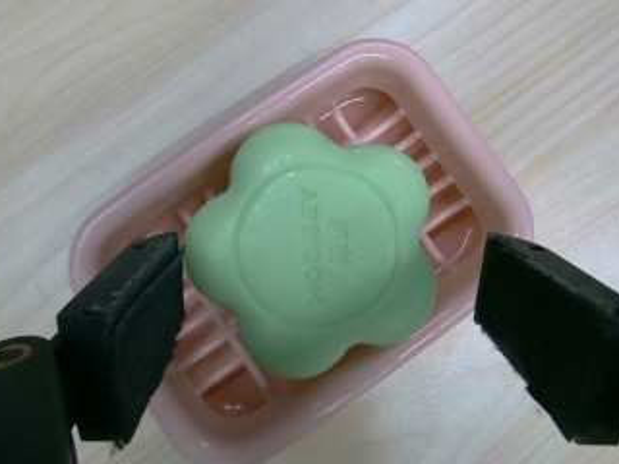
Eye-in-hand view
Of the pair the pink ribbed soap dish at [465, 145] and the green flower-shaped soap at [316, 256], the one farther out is the pink ribbed soap dish.
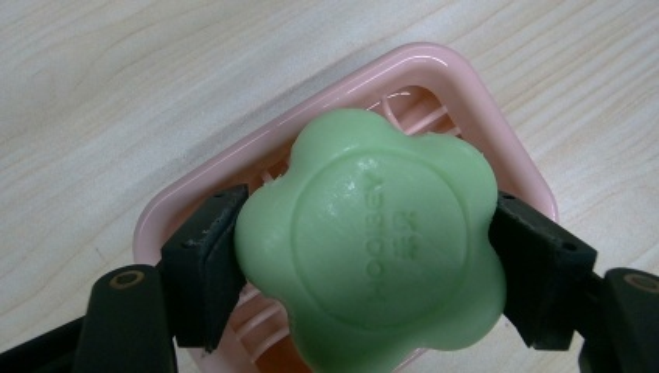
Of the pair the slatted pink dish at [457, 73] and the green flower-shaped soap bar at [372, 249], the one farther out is the slatted pink dish.
